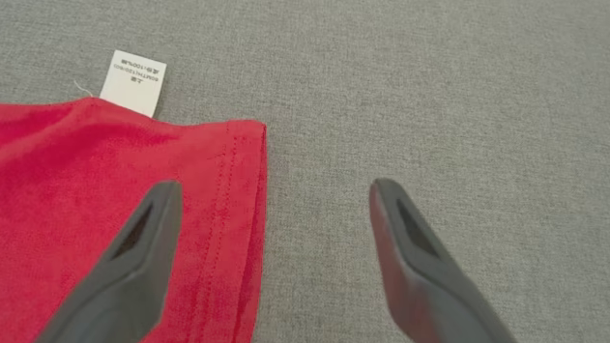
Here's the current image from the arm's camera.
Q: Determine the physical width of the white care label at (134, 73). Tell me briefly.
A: The breadth of the white care label at (134, 73) is about 2.6 centimetres.
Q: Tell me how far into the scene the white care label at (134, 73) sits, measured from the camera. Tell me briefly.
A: The distance between the lens and the white care label at (134, 73) is 23.1 centimetres.
